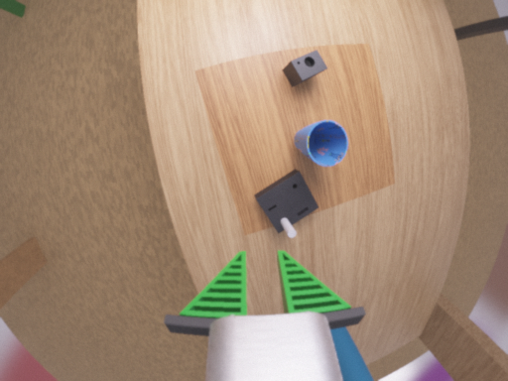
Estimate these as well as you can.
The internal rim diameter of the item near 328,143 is 72 mm.
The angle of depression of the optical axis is 73°.
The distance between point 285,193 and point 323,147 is 123 mm.
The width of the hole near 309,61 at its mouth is 21 mm.
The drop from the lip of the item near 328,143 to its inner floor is 110 mm.
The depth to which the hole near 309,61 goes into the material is 21 mm.
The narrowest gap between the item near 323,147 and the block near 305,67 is 82 mm.
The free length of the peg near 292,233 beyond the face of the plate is 60 mm.
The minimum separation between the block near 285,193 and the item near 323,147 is 36 mm.
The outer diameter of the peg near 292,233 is 16 mm.
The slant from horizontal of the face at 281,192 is 0°.
